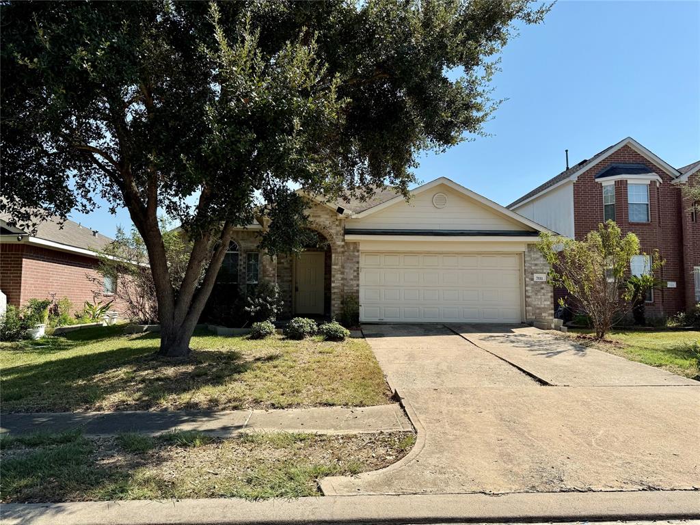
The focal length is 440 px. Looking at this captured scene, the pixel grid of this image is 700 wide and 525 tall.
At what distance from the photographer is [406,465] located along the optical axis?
400 cm

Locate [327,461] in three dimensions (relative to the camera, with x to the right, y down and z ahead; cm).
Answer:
(-21, 186, 411)

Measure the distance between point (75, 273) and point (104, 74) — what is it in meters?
12.4

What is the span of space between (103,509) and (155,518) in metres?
0.45

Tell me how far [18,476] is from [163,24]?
255 inches

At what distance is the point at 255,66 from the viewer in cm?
631

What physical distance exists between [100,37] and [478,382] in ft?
23.8

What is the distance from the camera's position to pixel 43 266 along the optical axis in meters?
13.9

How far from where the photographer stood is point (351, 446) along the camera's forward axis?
449 cm

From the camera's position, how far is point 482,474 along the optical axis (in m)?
3.83

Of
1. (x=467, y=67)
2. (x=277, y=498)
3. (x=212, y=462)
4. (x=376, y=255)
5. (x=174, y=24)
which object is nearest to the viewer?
(x=277, y=498)

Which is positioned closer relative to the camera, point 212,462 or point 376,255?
point 212,462

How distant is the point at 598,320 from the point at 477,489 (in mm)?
9367

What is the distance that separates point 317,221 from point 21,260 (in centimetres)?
869

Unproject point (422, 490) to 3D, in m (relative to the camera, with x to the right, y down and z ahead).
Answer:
(0.58, 1.84, 3.55)

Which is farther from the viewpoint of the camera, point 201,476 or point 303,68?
point 303,68

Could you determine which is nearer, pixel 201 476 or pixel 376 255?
pixel 201 476

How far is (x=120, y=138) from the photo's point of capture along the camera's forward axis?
730 centimetres

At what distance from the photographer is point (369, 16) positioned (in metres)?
7.76

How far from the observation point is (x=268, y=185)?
22.0ft

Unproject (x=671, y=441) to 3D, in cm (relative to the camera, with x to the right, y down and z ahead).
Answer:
(332, 185, 455)

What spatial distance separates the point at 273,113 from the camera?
19.1ft

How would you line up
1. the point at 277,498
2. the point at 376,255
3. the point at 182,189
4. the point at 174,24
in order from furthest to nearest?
the point at 376,255, the point at 174,24, the point at 182,189, the point at 277,498
